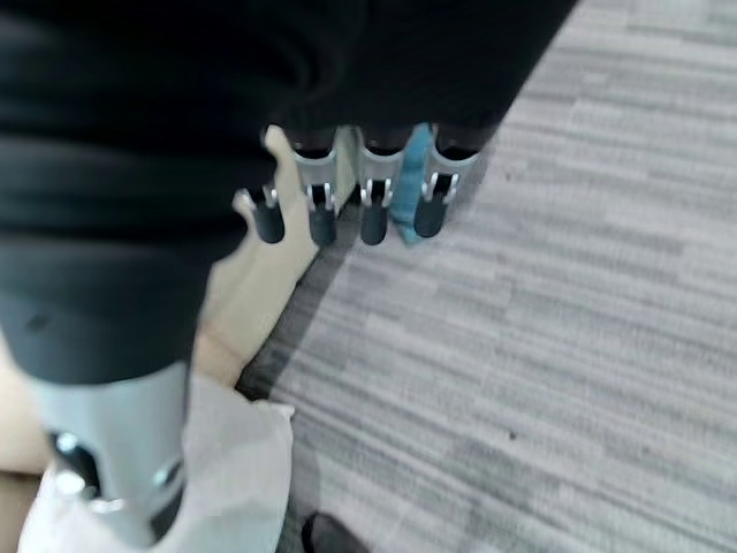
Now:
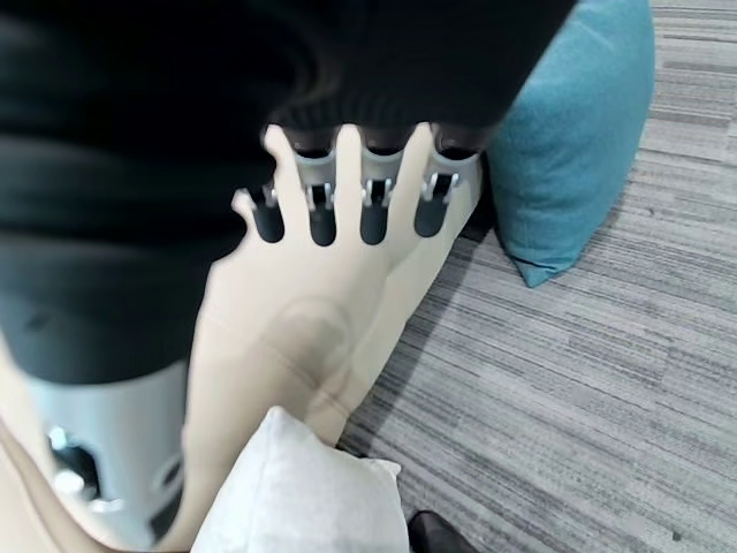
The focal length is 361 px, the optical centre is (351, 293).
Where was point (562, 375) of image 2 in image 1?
[430, 317]
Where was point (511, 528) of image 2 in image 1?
[385, 446]
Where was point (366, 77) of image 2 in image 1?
on the gripper
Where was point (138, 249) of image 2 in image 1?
on the gripper
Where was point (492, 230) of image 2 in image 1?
hidden
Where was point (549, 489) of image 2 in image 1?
[416, 410]
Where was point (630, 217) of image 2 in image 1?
[491, 182]
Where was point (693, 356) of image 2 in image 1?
[531, 294]
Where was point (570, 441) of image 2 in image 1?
[433, 370]
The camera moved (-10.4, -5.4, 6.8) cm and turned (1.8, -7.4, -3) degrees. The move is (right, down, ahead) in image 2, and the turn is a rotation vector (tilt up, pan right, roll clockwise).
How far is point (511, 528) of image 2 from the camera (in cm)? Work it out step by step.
In image 1: (385, 446)
Lens distortion: small
With the camera's turn undone = (385, 446) rotated by (-1.8, 7.4, 3) degrees = (425, 466)
Disparity in x = 425 − 511 = -86 px
Pixels from centre = 425 − 351 = 74 px
Depth = (focal length × move right − pixels from centre × move ahead) ÷ disparity = (361 × (-10.4) − 74 × 6.8) ÷ (-86) = (-3754.4 − 503.2) ÷ (-86) = -4257.6 ÷ (-86) = 49.5 cm
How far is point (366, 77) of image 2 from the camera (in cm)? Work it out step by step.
In image 1: it moves with the camera, so can't triangulate
Depth by eye ≈ 6.6 cm
